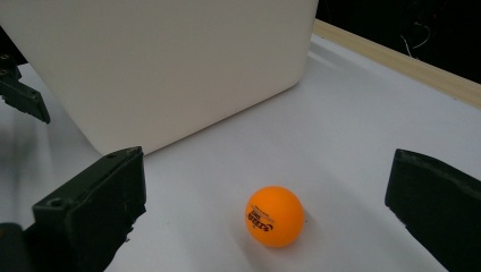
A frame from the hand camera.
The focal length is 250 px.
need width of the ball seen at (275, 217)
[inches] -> 1.5 in
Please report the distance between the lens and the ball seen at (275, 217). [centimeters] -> 15.2 cm
